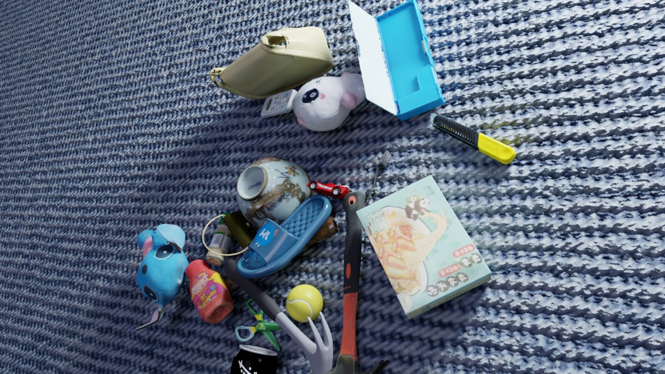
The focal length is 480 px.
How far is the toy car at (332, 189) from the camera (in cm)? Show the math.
Opposite edges: (306, 184), (348, 193)
Actual size ≈ 8.1 cm
Size in the image = √((348 − 306)² + (193 − 184)²) = 43 px
Depth = focal length × actual size ÷ size in the image = 480 × 8.1 ÷ 43 = 90.4 cm
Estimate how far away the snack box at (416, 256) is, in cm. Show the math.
Opposite edges: (397, 191), (451, 298)
Actual size ≈ 19.4 cm
Size in the image = √((451 − 397)² + (298 − 191)²) = 120 px
Depth = focal length × actual size ÷ size in the image = 480 × 19.4 ÷ 120 = 77.6 cm
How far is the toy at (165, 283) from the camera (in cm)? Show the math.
Opposite edges: (158, 225), (158, 320)
Actual size ≈ 20.3 cm
Size in the image = 320 − 225 = 95 px
Depth = focal length × actual size ÷ size in the image = 480 × 20.3 ÷ 95 = 102.6 cm
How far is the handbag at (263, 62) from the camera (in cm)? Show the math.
Opposite edges: (213, 82), (327, 41)
Actual size ≈ 25.8 cm
Size in the image = √((327 − 213)² + (82 − 41)²) = 121 px
Depth = focal length × actual size ÷ size in the image = 480 × 25.8 ÷ 121 = 102.3 cm
